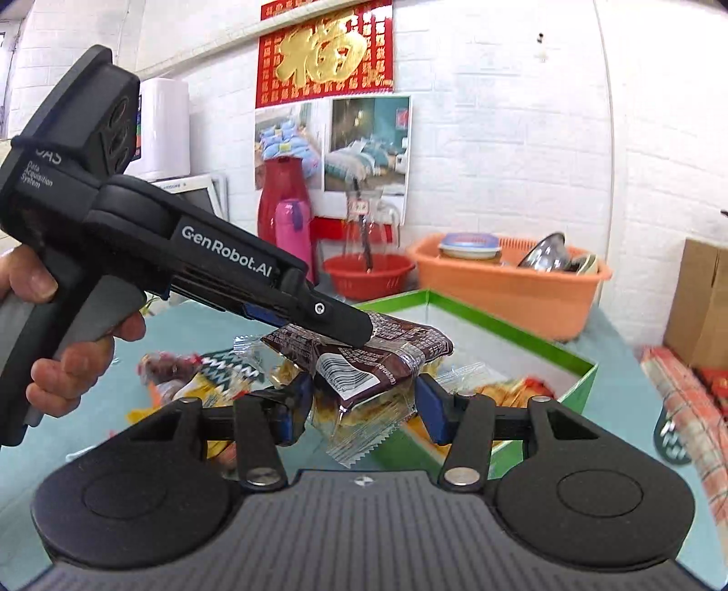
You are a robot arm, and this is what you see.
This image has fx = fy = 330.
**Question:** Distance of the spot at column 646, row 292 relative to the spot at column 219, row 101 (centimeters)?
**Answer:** Approx. 120 cm

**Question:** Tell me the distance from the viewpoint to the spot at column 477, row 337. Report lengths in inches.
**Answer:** Approx. 17 in

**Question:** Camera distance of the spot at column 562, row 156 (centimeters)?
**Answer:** Approx. 57 cm

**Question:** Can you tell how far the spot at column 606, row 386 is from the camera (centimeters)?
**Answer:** Approx. 34 cm

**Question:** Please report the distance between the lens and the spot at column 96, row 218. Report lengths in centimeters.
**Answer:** Approx. 8 cm

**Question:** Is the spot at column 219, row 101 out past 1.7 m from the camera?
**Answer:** No

